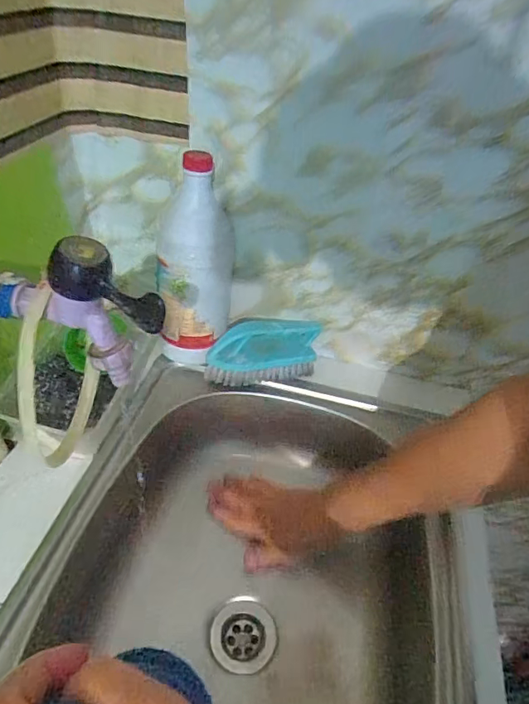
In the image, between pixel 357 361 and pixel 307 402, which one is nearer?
pixel 307 402

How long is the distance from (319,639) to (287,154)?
1.692 feet

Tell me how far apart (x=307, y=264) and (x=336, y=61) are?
8.31 inches

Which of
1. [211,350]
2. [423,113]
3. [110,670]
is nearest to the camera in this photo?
[110,670]

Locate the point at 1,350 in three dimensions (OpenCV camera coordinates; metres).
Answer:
(-0.245, -0.001, 0.439)

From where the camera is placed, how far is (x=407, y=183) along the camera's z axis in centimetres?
47.9

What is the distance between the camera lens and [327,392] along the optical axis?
1.965ft

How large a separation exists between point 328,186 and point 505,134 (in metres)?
0.17

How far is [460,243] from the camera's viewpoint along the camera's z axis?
19.92 inches

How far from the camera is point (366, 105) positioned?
1.467ft

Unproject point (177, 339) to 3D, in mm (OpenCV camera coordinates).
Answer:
(-104, -15, 565)

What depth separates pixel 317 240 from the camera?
541mm

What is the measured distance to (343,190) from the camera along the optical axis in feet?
1.63

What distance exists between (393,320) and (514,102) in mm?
256

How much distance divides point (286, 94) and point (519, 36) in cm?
20.0

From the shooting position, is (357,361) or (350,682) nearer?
(350,682)

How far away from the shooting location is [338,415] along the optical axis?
57.4 centimetres

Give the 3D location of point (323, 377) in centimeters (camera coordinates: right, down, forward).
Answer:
(8.5, 3.6, 67.5)

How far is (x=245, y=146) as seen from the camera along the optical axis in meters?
0.50

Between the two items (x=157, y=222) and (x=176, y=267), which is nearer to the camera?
(x=176, y=267)

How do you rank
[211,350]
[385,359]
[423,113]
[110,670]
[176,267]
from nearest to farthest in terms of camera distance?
[110,670], [423,113], [176,267], [211,350], [385,359]

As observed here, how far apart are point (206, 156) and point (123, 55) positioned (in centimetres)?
12.8

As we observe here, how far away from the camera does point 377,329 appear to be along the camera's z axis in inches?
23.79
